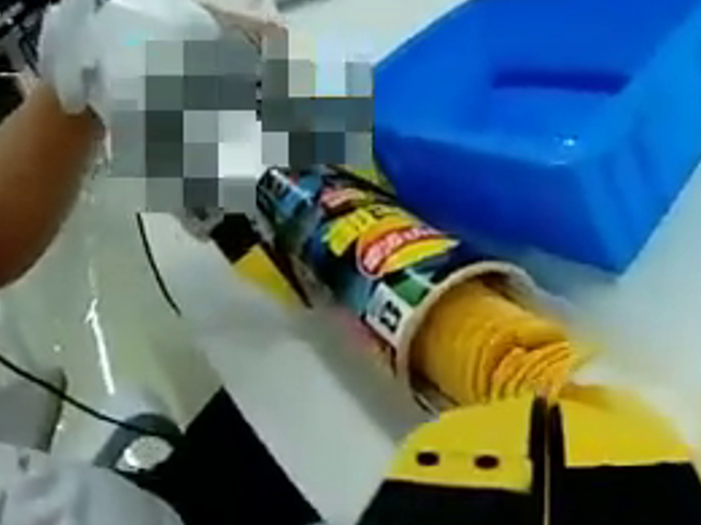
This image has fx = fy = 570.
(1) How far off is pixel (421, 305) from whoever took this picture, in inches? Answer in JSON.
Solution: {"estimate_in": 7.7}
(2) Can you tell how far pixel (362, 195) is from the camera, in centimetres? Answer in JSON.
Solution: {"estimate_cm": 28.4}
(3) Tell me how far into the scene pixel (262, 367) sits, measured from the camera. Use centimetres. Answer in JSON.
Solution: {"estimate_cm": 34.4}
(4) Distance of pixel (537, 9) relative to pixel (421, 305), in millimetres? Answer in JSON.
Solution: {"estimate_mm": 266}
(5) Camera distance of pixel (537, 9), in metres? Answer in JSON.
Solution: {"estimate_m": 0.351}
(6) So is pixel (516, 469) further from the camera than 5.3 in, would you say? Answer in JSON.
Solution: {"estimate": false}
